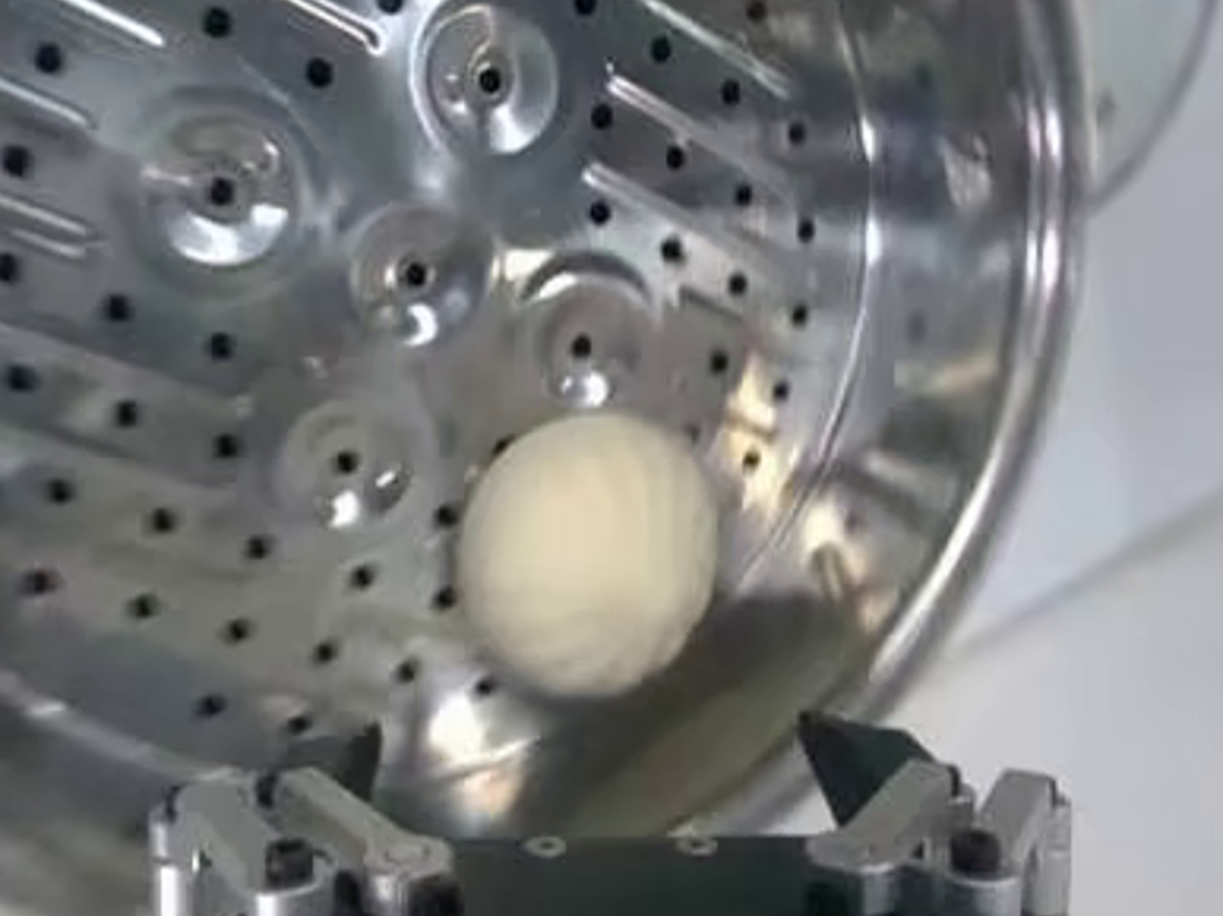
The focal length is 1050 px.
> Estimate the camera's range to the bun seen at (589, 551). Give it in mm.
Roughly 268 millimeters.
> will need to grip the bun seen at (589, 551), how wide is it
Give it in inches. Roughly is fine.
3 inches, roughly.
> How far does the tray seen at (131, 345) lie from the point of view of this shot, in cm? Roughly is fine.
I'd estimate 25 centimeters.
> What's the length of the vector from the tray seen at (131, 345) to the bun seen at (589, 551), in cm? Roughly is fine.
Estimated: 12 centimeters.
